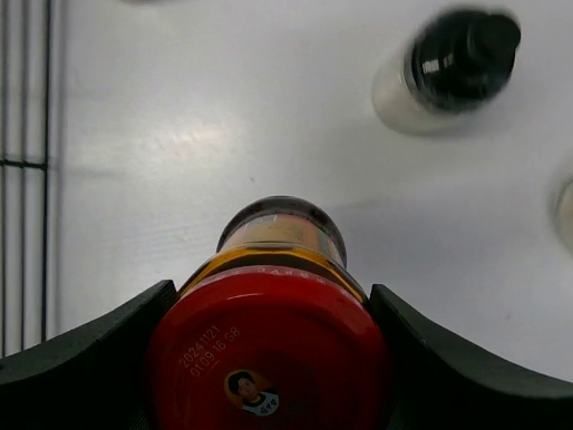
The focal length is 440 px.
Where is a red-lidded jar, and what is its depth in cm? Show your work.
Location: (270, 374)
Opposite edges: (147, 402), (367, 312)
Apparent size = √((367 − 147)² + (402 − 312)²) = 238 px
True size ≈ 5.7 cm
Depth = focal length × true size ÷ apparent size = 440 × 5.7 ÷ 238 = 10.5 cm
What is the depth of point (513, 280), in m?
0.36
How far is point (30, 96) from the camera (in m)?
0.34
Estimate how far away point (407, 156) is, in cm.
34.8
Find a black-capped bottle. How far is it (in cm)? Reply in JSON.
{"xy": [458, 62], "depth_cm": 22.3}
